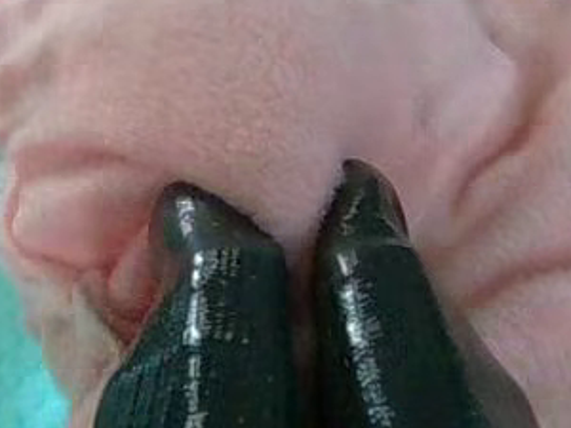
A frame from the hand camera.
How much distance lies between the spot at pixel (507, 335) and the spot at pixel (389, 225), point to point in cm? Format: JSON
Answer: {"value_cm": 2.8}
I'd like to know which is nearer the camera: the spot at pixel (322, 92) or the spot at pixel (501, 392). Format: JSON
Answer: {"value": "spot at pixel (501, 392)"}
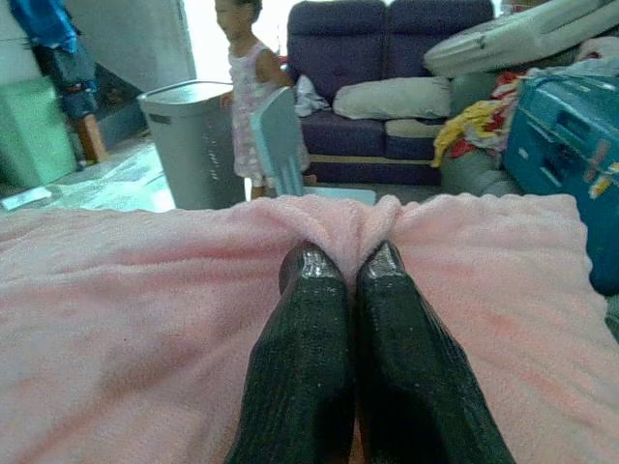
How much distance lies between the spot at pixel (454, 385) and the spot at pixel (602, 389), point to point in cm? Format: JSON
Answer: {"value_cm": 7.0}
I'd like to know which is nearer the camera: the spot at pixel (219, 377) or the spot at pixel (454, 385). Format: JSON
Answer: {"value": "spot at pixel (454, 385)"}
